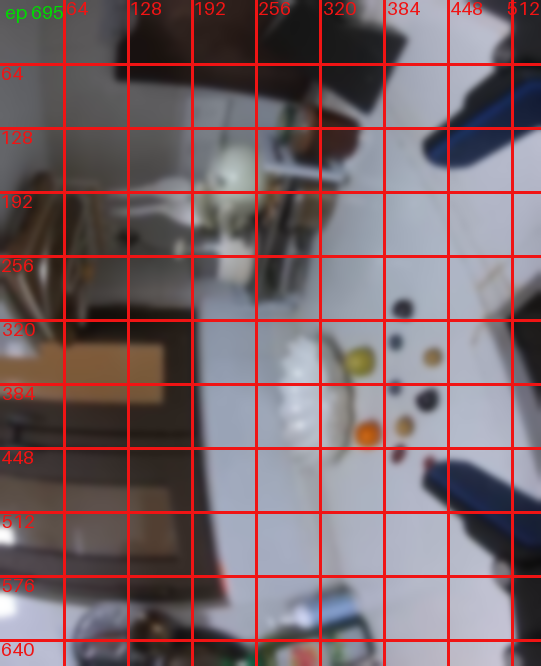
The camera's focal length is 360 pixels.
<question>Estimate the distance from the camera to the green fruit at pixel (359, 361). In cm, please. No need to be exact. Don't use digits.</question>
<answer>Fifty-six centimetres</answer>
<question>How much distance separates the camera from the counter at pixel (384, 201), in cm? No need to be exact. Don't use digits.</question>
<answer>Fifty-four centimetres</answer>
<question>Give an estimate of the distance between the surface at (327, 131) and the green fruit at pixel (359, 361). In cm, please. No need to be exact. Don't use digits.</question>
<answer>Forty-two centimetres</answer>
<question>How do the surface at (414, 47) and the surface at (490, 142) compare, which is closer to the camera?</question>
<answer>The surface at (490, 142)</answer>
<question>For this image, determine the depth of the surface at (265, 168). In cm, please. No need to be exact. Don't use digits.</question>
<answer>Sixty-one centimetres</answer>
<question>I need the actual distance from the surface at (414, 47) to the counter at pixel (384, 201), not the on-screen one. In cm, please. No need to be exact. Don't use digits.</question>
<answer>Twenty-seven centimetres</answer>
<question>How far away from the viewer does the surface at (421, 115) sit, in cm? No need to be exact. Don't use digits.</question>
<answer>Forty-two centimetres</answer>
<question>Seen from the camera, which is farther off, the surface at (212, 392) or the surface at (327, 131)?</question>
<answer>The surface at (212, 392)</answer>
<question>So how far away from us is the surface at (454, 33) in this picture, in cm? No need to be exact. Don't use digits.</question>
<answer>Thirty-two centimetres</answer>
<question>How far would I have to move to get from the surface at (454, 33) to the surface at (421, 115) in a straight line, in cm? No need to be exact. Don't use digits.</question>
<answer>Fourteen centimetres</answer>
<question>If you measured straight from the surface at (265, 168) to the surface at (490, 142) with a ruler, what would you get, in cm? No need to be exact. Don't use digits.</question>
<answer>Fifty-nine centimetres</answer>
